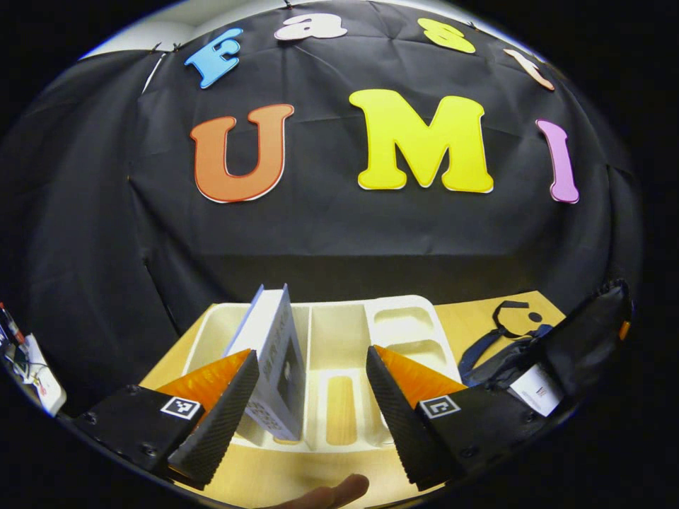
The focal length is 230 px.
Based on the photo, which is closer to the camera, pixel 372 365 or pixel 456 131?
pixel 372 365

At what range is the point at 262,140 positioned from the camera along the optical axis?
1.472ft

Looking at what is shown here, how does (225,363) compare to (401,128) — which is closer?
(225,363)

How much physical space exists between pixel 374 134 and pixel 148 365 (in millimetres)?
1139

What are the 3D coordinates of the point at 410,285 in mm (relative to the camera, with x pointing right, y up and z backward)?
(184, -88, -552)

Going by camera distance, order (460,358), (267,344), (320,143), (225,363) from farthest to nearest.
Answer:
(320,143)
(460,358)
(267,344)
(225,363)

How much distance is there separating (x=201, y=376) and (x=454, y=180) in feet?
1.89

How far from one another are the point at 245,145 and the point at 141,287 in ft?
2.05

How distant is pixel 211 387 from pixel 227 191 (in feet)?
1.74

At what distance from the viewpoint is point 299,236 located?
52.2 centimetres

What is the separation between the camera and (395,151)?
44.6 cm

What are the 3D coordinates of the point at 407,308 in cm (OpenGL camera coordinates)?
(9.7, -8.6, -29.9)

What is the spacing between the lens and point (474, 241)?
1.640ft

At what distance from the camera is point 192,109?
410mm

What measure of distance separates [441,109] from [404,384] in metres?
0.59

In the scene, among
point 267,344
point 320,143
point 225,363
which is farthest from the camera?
point 320,143

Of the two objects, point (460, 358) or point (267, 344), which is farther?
point (460, 358)

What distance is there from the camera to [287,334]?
9.79 inches

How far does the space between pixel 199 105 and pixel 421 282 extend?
84.3cm

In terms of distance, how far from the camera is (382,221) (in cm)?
50.2

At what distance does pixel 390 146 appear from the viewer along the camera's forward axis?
441 mm

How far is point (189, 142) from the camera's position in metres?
0.44

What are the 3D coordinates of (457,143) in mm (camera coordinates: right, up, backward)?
(290, 298, -418)
